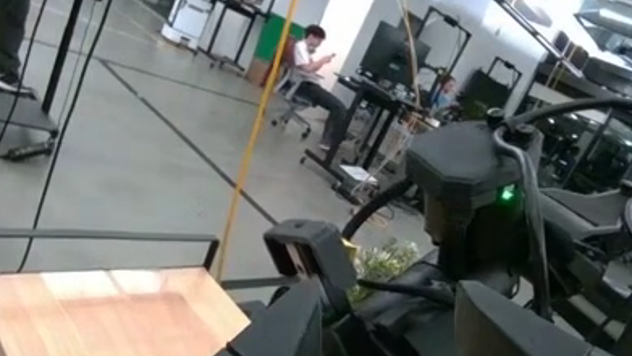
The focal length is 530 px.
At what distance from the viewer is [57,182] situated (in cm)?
249.9

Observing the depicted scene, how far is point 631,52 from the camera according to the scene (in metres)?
4.357

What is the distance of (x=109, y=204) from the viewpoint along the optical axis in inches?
99.03

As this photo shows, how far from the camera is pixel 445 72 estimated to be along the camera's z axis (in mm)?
4523

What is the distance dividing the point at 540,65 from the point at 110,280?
4801 millimetres

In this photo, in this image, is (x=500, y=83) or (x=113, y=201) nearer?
(x=113, y=201)

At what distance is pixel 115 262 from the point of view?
2026 mm

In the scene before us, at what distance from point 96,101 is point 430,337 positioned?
12.531ft

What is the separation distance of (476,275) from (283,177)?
3.646m

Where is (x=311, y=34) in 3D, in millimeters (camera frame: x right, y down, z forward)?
(-34, -1205, 4511)

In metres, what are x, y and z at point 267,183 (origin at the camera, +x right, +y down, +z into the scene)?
(-0.330, 0.043, 3.654)

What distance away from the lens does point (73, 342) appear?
341mm

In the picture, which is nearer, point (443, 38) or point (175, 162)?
point (175, 162)

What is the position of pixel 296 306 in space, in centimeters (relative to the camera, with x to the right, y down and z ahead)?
(-0.3, 2.2, 9.0)

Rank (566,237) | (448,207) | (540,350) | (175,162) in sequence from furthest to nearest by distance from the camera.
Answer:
(175,162) → (566,237) → (448,207) → (540,350)

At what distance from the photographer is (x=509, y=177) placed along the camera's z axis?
0.898 feet

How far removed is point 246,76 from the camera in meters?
5.143

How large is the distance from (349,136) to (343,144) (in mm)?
89

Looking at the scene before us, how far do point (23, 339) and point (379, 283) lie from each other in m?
0.223

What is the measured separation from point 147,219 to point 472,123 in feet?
7.934

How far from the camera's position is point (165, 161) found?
3285 mm

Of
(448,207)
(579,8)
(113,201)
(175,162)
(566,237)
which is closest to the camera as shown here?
(448,207)

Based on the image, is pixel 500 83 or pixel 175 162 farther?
pixel 500 83
